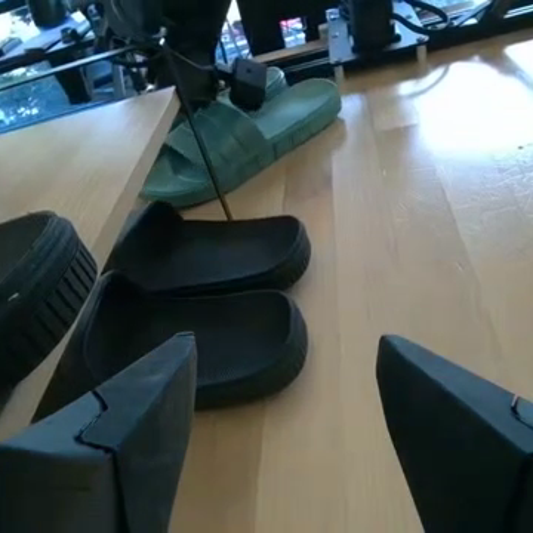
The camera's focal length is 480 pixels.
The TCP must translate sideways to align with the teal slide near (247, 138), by 0.011 metres to the left.
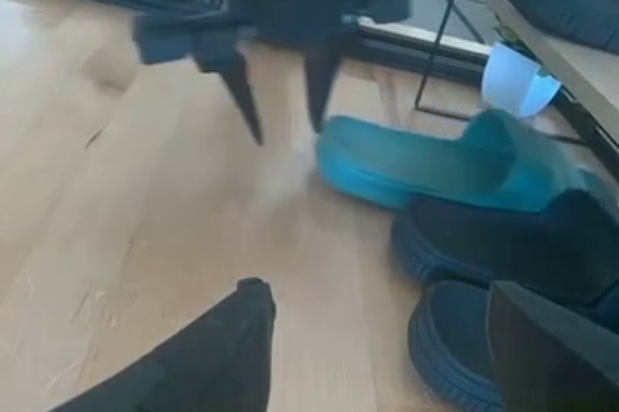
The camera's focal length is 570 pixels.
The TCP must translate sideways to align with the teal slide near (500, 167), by 0.135 metres to the right.
